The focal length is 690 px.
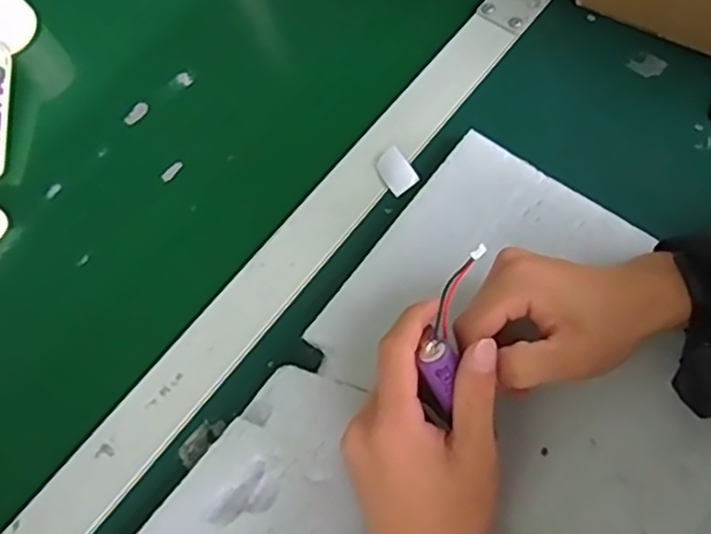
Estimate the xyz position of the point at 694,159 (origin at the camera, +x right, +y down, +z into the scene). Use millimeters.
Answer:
(230, -72, 439)

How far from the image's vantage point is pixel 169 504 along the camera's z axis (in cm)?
40.9

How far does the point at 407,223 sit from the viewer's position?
1.454ft

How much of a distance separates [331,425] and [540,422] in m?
0.118

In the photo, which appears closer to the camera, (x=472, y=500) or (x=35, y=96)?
(x=472, y=500)

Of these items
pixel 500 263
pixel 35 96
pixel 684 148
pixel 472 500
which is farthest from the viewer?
pixel 35 96

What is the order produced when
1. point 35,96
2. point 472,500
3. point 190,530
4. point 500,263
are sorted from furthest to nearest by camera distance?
point 35,96, point 190,530, point 500,263, point 472,500

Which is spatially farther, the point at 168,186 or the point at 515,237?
the point at 168,186

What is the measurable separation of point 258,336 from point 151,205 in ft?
0.423

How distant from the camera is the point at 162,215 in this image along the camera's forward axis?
1.601ft

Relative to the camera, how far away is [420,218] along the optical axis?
44.4 centimetres

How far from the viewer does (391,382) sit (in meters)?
0.327

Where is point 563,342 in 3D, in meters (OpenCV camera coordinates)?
(0.102, 0.036, 0.331)

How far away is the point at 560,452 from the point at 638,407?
5.1 centimetres

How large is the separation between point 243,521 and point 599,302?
223mm

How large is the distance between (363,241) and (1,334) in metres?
0.241

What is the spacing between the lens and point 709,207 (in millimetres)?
428

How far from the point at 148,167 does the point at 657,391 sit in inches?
14.50

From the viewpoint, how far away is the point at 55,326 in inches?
18.55

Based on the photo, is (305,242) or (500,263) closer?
(500,263)

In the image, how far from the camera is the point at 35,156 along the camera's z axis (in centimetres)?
53.5

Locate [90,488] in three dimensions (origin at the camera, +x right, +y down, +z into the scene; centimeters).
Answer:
(-14.8, 12.3, 42.7)

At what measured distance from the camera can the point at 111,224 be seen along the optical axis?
1.617 ft
